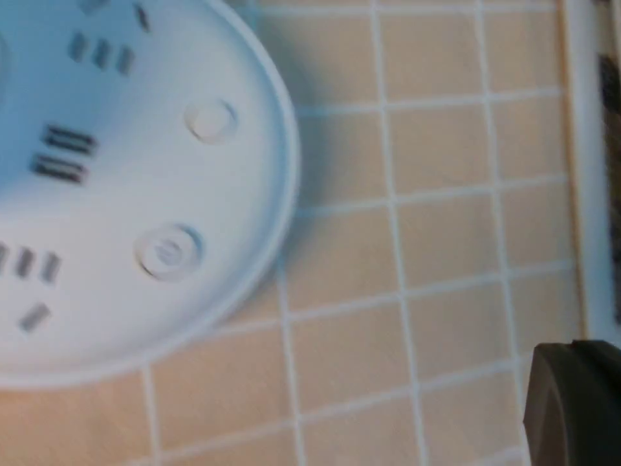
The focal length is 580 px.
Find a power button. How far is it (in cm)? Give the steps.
Position in the image: (169, 244)
Opposite edges: (136, 253), (200, 253)
Size in pixels = 200 - 136 = 64 px
True size ≈ 1.6 cm
Depth = focal length × true size / size in pixels = 580 × 1.6 / 64 = 14.5 cm
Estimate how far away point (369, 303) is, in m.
0.213
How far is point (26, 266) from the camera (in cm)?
14.8
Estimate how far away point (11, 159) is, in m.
0.148
